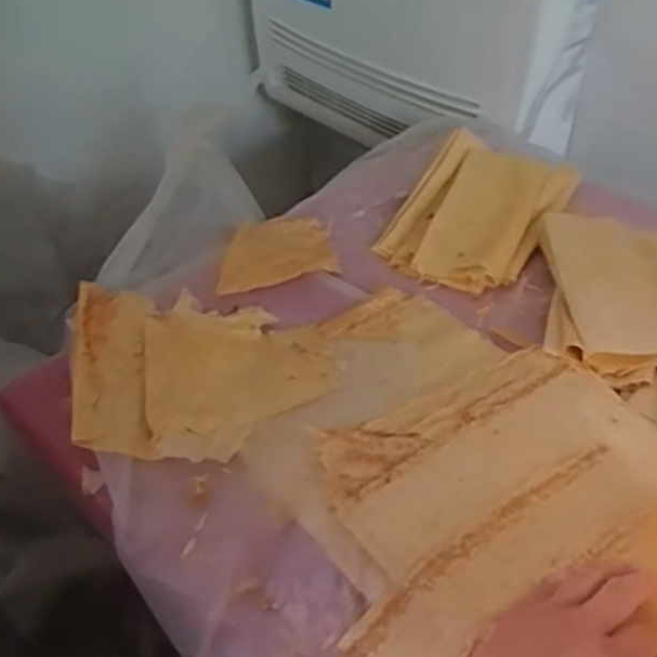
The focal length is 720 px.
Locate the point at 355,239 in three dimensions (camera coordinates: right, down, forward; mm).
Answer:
(35, -114, 922)

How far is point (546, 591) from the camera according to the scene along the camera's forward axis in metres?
0.460

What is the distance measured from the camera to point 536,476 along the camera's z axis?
1.960ft

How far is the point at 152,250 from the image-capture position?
85.0 centimetres

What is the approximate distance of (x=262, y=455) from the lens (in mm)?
672

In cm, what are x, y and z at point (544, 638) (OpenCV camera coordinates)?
(12.8, 18.2, 42.4)

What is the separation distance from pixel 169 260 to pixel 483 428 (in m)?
0.447

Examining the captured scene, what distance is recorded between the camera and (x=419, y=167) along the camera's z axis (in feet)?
3.342

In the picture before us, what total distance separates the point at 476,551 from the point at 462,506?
0.040 meters

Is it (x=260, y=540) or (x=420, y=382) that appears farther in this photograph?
(x=420, y=382)

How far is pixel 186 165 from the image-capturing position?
82.8 centimetres

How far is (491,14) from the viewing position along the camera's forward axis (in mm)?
1087

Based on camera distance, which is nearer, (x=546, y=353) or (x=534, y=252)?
(x=546, y=353)

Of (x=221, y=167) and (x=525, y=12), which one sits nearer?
(x=221, y=167)

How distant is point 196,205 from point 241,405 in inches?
11.30

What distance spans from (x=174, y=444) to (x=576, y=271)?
1.582 feet

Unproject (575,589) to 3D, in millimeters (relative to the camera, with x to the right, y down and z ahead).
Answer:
(155, 164, 452)

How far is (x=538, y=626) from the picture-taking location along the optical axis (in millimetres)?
433

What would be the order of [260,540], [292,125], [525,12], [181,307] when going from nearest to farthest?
[260,540], [181,307], [525,12], [292,125]

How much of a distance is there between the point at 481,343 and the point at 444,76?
622 millimetres

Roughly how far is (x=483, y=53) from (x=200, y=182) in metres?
0.543

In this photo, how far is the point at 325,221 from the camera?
94.8 cm

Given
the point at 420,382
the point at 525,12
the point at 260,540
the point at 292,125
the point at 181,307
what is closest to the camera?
the point at 260,540
